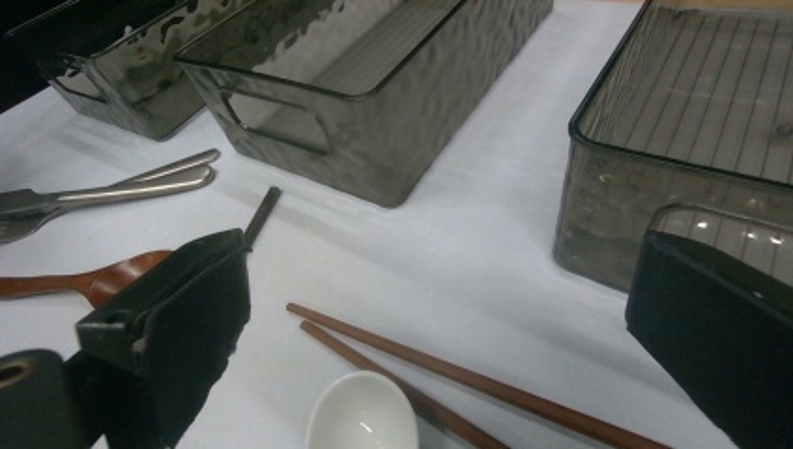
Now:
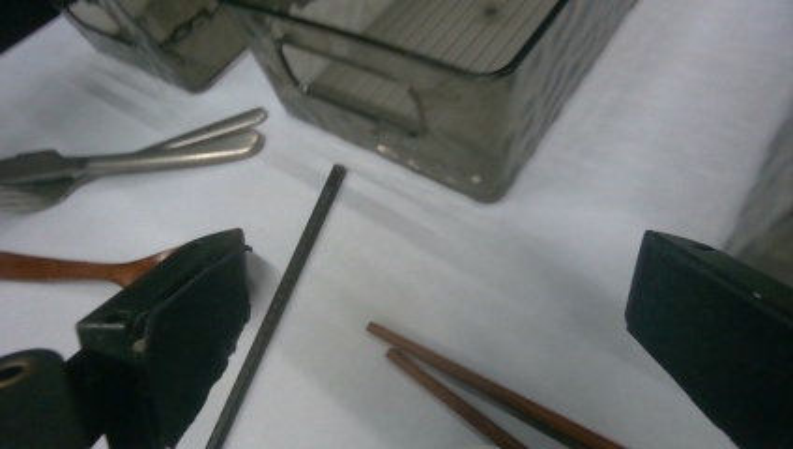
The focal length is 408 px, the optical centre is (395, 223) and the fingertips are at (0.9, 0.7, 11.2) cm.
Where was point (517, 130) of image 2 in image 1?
[401, 144]
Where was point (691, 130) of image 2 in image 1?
[548, 144]
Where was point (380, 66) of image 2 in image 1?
[293, 99]
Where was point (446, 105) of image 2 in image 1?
[341, 125]
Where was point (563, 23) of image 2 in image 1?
[427, 62]
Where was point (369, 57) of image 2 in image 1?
[286, 93]
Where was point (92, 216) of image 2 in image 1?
[59, 241]
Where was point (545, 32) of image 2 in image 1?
[405, 65]
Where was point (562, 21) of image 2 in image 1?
[424, 60]
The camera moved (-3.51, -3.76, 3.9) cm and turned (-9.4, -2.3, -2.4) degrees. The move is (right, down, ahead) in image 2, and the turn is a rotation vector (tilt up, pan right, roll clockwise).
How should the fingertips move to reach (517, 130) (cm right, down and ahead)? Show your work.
Match in image 1: (401, 144)
Lens distortion: small
Without the rotation = (401, 144) rotated by (9.4, 2.3, 2.4) degrees = (423, 72)
Disparity in x = 423 - 517 = -94 px
Pixels from centre = 423 - 395 = 28 px
Depth = (focal length * move right - pixels from centre * move ahead) / disparity = (408 * (-3.51) - 28 * 3.9) / (-94) = (-1432.08 - 109.2) / (-94) = -1541.28 / (-94) = 16.4 cm
Right of the camera = (x - centre x) * depth / focal length = (517 - 395) * 16.4 / 408 = 4.9 cm
Down from the camera = (y - centre y) * depth / focal length = (130 - 223) * 16.4 / 408 = -3.7 cm
From the fingertips = (right, down, depth) - fingertips = (4.9, -3.7, 16.4) - (0.9, 0.7, 11.2) = (4.0, -4.4, 5.2) cm
Between the fingers? no
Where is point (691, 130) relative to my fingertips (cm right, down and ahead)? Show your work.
Match in image 1: (548, 144)
Lens distortion: small
Without the rotation = (548, 144) rotated by (9.4, 2.3, 2.4) degrees = (579, 77)
Disparity in x = 579 - 691 = -112 px
Pixels from centre = 579 - 395 = 184 px
Depth = (focal length * move right - pixels from centre * move ahead) / disparity = (408 * (-3.51) - 184 * 3.9) / (-112) = (-1432.08 - 717.6) / (-112) = -2149.68 / (-112) = 19.2 cm
Right of the camera: about 14.1 cm
Down from the camera: about -4.5 cm
From the fingertips = (right, down, depth) - fingertips = (14.1, -4.5, 19.2) - (0.9, 0.7, 11.2) = (13.2, -5.2, 8.0) cm
Between the fingers? no
